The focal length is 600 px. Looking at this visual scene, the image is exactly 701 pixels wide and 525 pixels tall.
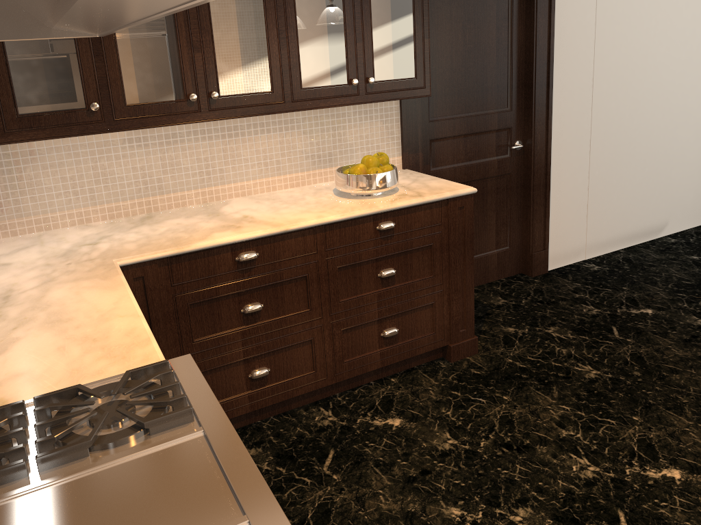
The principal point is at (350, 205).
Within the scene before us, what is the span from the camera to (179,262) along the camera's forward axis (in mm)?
2358

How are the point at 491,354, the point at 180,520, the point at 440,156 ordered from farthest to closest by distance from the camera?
the point at 440,156 > the point at 491,354 > the point at 180,520

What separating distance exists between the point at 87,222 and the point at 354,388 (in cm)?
148

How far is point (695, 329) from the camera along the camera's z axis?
3318mm

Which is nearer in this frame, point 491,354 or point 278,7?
point 278,7

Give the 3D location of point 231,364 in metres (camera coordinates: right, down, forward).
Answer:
(-0.51, 0.67, 2.56)

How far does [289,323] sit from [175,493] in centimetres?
163

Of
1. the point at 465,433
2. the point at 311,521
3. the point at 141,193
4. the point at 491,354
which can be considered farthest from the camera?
the point at 491,354

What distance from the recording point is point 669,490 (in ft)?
7.16

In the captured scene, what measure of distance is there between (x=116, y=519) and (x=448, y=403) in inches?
80.0

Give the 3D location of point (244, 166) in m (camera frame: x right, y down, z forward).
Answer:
(-0.53, -0.20, 3.04)

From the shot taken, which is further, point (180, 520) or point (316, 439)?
point (316, 439)

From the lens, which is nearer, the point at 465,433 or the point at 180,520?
the point at 180,520

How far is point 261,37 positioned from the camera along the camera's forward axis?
2.65m

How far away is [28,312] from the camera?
181 cm

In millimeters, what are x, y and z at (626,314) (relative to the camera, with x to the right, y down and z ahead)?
(1611, 640, 3534)

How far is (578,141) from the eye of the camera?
4.14 metres

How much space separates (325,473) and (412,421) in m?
0.48

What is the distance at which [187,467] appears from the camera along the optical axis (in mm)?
1086

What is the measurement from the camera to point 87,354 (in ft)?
5.01

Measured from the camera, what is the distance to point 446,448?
248 centimetres

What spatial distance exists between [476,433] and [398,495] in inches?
19.3

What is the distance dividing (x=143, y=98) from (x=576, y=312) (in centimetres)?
270
